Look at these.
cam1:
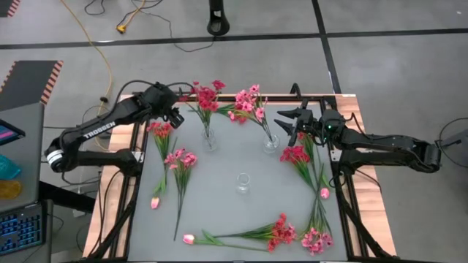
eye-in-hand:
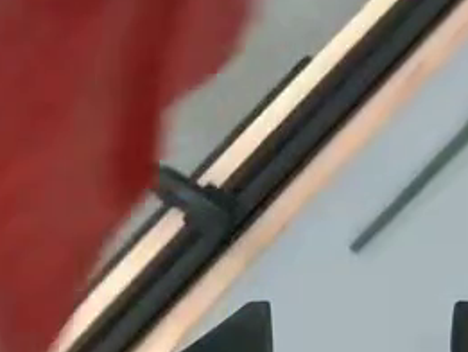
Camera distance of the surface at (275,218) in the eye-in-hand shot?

about 12.7 in

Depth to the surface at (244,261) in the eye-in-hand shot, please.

about 12.6 in

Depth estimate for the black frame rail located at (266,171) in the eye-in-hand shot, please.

about 12.9 in

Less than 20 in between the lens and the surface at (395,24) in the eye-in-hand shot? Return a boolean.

true

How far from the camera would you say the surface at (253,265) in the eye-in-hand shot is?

about 12.5 in

